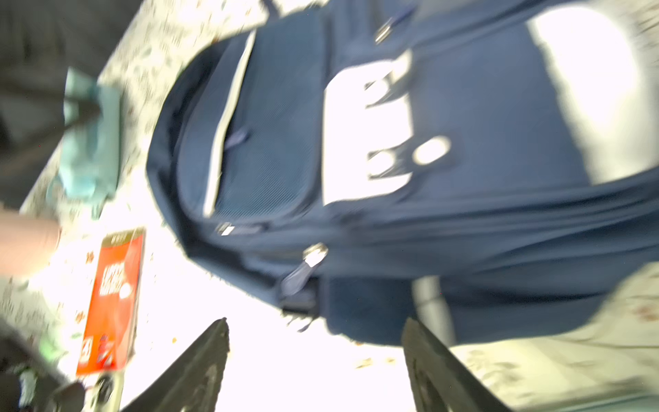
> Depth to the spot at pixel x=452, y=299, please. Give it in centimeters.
15 cm from the camera.
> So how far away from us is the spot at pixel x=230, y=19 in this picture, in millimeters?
Estimated at 438 mm.
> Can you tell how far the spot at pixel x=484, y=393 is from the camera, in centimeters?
Looks like 6 cm.
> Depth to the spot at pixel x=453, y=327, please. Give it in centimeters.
I'd say 14 cm.
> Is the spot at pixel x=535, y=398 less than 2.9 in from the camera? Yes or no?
no
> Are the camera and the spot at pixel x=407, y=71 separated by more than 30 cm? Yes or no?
no
